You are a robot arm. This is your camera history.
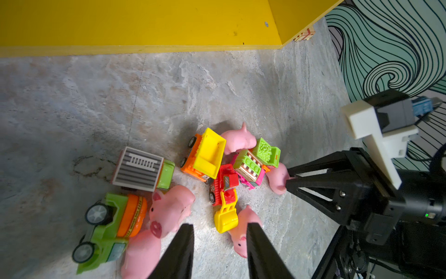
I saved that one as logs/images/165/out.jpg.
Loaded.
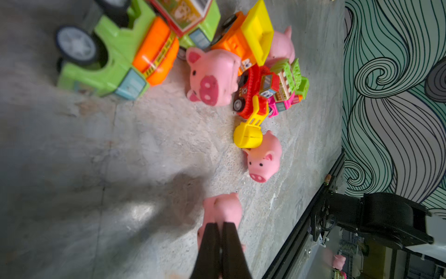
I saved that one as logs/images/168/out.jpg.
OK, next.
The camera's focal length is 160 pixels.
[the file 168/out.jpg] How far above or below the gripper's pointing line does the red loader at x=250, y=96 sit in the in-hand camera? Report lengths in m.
up by 0.059 m
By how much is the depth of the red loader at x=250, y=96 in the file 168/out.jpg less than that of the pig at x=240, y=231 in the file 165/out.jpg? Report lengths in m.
0.036 m
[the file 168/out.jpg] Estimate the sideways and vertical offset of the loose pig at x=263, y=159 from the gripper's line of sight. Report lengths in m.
right by 0.040 m, up by 0.010 m
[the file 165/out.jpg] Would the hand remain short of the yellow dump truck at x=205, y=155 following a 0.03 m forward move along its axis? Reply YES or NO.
YES
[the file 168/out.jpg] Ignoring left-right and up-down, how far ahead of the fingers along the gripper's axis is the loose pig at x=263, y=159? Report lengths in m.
0.059 m
